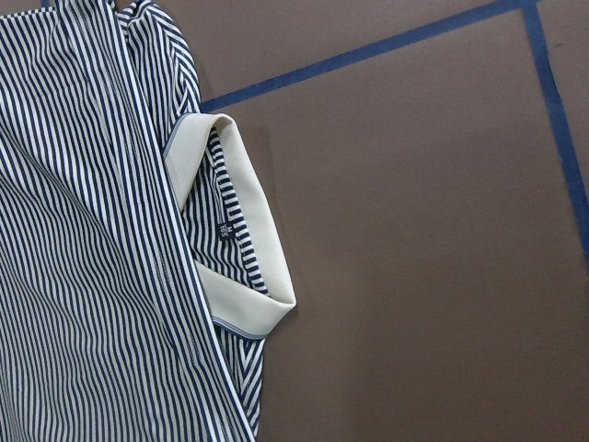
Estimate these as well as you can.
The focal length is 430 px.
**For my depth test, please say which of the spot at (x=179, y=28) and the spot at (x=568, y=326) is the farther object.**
The spot at (x=179, y=28).

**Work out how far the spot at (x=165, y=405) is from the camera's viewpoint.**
About 323 millimeters.

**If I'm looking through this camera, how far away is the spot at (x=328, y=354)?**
About 321 millimeters.

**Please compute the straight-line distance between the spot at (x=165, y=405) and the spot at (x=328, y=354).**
About 130 millimeters.

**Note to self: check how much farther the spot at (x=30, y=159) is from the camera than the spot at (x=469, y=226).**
About 60 millimeters.

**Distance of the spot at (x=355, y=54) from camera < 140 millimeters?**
Nope.

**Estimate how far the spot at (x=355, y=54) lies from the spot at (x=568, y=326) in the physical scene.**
About 239 millimeters.

